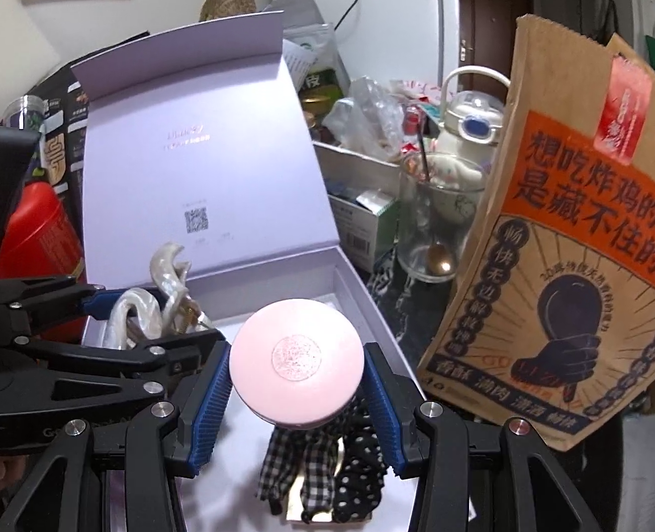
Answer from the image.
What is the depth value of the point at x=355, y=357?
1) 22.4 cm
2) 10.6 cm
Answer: 2
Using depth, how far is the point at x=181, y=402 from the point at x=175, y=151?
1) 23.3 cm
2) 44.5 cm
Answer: 1
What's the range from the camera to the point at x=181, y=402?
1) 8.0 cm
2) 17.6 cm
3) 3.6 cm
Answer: 1
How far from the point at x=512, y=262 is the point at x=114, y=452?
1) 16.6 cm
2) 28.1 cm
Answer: 1
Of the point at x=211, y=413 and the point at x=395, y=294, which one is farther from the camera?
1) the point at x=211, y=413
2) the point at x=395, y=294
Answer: 2
